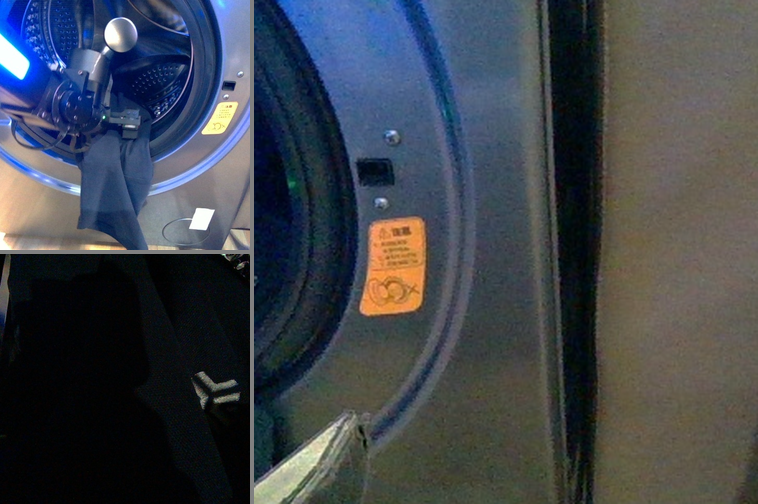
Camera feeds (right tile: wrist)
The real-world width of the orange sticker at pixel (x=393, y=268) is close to 3.2 centimeters.
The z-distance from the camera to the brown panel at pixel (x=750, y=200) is 31.5 centimeters.
